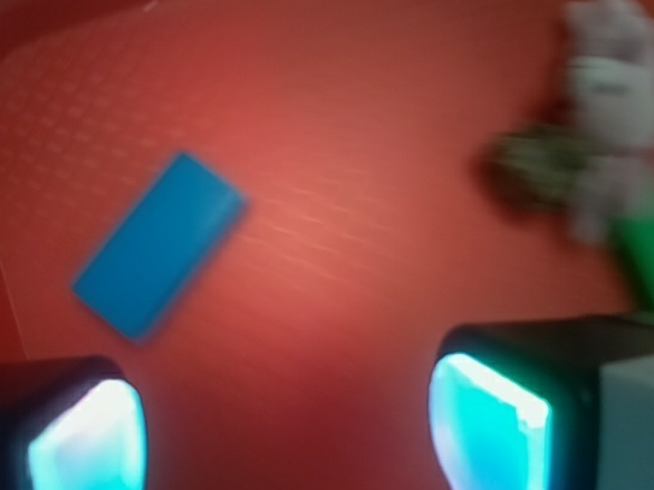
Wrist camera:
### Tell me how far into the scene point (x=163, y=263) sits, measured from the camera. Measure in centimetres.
12.8

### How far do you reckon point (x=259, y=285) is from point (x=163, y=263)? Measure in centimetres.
3.4

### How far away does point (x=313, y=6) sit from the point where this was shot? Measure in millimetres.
157

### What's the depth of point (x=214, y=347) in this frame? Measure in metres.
0.136

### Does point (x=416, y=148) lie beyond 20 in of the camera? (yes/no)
no

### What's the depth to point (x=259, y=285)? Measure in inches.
5.6

